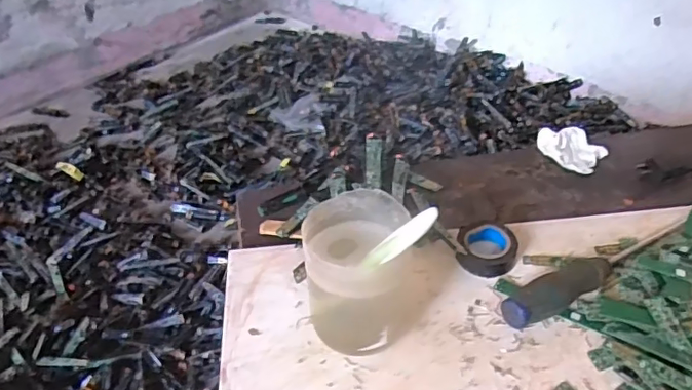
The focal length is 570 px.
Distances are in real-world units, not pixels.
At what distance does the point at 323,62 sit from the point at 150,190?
0.578 m

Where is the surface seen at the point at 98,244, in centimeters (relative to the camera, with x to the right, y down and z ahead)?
(-47.3, 9.5, 108.9)

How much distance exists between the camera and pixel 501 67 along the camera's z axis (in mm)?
1400

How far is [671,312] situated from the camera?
43.5cm

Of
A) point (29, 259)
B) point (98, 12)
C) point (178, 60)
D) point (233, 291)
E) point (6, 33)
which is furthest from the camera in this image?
point (178, 60)

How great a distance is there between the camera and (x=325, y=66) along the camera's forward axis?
1514 millimetres

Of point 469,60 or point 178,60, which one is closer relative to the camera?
point 469,60

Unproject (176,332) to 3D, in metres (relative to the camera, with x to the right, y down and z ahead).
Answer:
(-0.280, 0.226, 0.940)

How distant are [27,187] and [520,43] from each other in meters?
1.148

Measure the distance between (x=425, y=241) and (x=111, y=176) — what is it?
944mm

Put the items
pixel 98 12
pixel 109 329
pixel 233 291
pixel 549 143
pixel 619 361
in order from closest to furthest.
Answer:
pixel 619 361 → pixel 233 291 → pixel 549 143 → pixel 109 329 → pixel 98 12

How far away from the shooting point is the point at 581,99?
1313 millimetres

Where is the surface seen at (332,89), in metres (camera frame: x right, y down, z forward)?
(-0.035, -0.268, 1.456)

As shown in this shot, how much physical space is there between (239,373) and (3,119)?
1.266m

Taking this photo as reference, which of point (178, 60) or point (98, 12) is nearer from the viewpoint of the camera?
point (98, 12)

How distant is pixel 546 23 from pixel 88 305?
1127mm

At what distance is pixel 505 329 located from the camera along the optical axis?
0.444 meters

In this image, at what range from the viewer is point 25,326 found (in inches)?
36.14

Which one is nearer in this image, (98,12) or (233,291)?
(233,291)

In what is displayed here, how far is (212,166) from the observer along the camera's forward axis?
4.131 feet

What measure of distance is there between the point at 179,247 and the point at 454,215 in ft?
2.243

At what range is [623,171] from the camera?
1.953 ft

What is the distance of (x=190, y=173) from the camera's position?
4.147ft
